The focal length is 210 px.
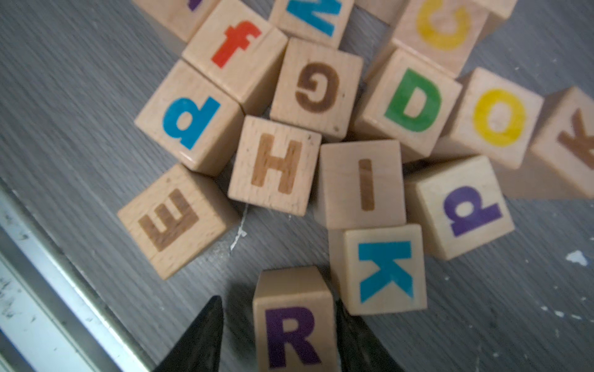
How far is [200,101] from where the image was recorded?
2.94 inches

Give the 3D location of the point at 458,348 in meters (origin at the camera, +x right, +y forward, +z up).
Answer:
(0.082, 0.100, -0.073)

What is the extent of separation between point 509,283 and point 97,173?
8.24 inches

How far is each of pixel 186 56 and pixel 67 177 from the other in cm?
8.8

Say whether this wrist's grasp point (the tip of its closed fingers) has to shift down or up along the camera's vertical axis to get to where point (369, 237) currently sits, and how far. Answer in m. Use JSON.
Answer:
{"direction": "up", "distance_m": 0.034}

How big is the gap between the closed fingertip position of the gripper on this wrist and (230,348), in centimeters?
3.7

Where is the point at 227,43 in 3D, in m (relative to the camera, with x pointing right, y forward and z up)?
(-0.022, 0.075, 0.048)

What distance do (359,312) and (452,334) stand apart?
2.63 inches

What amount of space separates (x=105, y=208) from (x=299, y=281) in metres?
0.10

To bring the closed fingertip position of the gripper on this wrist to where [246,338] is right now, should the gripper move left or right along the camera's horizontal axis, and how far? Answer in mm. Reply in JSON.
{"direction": "left", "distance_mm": 21}

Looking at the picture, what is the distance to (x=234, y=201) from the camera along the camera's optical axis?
10.1cm

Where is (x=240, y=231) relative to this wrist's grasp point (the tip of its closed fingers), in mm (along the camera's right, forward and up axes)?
(-25, 6, 31)

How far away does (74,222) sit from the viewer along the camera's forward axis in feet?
0.34

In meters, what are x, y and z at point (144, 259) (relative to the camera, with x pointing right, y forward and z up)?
(-0.071, 0.102, -0.033)

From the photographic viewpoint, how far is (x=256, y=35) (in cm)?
7.5

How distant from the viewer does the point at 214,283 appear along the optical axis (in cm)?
10.1

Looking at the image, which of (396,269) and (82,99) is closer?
(396,269)

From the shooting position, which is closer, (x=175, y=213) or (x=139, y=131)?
(x=175, y=213)

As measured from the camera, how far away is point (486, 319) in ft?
0.33

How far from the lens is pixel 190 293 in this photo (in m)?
0.10

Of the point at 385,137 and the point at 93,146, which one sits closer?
the point at 385,137

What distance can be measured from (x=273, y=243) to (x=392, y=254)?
0.05 meters

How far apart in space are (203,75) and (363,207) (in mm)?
73

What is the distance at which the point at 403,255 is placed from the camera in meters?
0.07

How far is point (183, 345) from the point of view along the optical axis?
6.6cm
